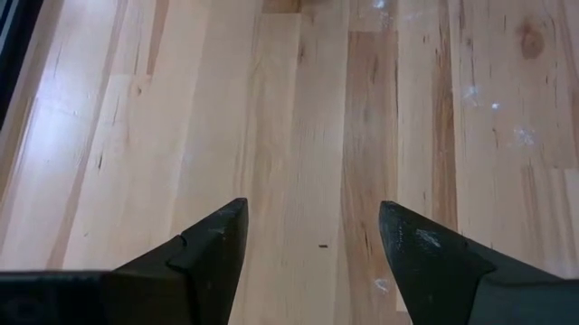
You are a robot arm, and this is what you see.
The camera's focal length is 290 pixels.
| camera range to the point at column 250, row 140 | 247 millimeters |
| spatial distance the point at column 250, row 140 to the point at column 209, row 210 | 66 millimeters |
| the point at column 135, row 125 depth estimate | 260 millimeters |
